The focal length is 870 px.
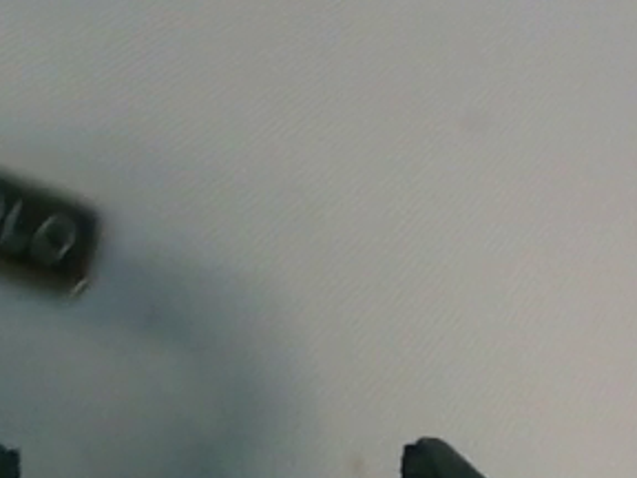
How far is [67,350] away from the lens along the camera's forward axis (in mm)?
103

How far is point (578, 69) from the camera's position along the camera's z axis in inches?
6.74

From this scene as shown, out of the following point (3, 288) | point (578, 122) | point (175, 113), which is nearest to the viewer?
point (3, 288)

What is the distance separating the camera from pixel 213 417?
0.350 feet

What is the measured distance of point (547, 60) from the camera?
168 millimetres

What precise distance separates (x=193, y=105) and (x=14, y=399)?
51mm

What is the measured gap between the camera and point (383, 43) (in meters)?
0.15

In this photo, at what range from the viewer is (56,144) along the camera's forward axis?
4.52 inches

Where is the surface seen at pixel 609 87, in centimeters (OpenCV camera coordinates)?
(5.5, -2.9, 17.3)

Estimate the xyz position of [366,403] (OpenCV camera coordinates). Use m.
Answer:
(0.006, 0.022, 0.117)

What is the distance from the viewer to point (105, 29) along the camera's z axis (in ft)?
0.42

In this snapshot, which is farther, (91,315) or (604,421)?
(604,421)

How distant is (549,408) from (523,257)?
2.4cm

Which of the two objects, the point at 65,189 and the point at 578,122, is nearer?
the point at 65,189

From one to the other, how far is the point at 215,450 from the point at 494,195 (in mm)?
65

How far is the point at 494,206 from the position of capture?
0.14m

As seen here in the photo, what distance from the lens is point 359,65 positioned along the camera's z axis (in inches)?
5.75

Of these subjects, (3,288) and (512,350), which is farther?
(512,350)

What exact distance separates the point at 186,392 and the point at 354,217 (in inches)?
1.54

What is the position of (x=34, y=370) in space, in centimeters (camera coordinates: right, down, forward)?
(-3.4, 1.6, 10.1)

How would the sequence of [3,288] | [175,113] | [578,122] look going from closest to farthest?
[3,288] → [175,113] → [578,122]

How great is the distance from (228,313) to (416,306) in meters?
0.03
